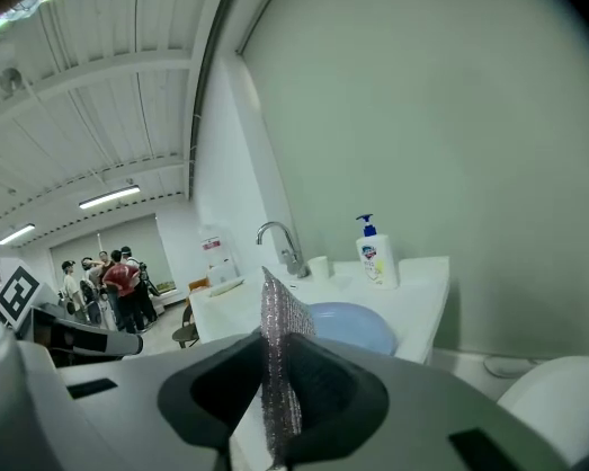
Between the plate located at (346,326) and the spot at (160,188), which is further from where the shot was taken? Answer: The spot at (160,188) is further away.
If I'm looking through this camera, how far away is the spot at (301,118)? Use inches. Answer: 30.6 in.
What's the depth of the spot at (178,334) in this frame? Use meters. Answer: 1.155 m.
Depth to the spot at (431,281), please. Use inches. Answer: That's 13.4 in.
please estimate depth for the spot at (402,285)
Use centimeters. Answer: Roughly 39.3 cm.
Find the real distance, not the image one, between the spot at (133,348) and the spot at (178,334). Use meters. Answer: It comes to 1.515 m.
